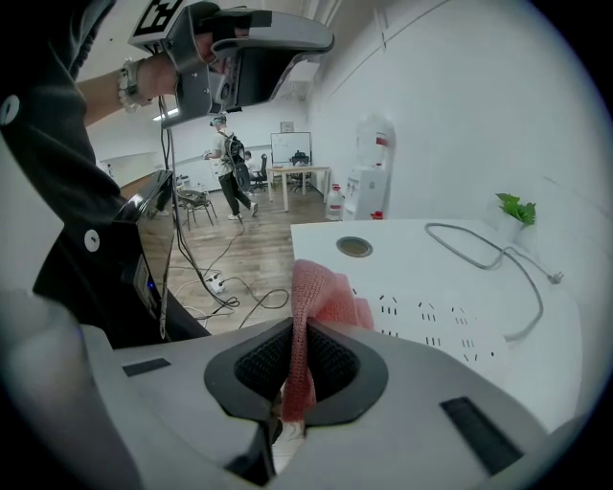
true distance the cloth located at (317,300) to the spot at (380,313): 92mm
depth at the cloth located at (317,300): 109mm
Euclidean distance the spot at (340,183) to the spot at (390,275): 2416mm
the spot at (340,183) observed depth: 2295mm
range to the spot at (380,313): 147mm
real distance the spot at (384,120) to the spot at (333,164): 1616mm
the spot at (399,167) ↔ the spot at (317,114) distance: 3143mm
